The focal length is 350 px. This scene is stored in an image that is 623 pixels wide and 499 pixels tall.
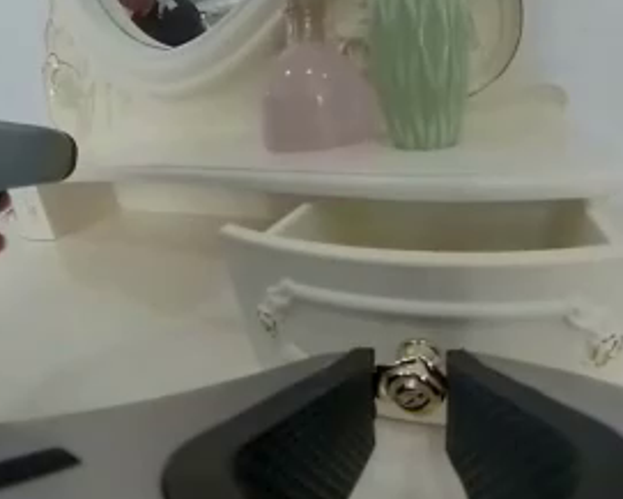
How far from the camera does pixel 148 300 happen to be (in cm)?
28.3

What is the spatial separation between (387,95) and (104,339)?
255 millimetres

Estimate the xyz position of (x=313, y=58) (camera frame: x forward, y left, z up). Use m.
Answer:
(0.204, 0.003, 0.122)

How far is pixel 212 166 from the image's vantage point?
221mm

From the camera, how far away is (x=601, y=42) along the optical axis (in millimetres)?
184

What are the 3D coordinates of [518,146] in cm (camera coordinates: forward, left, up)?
(16.6, -11.6, 5.7)

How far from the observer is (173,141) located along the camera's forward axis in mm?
382

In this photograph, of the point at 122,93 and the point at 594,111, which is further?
the point at 122,93

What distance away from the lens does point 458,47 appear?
0.483 feet

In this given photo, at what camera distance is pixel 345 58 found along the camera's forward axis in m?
0.21

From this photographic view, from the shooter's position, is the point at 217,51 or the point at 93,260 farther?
the point at 93,260

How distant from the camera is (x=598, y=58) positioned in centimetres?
19.1

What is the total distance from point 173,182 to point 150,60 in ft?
0.70

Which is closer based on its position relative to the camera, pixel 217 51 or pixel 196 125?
pixel 217 51

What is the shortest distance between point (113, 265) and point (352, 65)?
0.29 metres

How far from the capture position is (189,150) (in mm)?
295

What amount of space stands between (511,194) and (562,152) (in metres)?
0.06
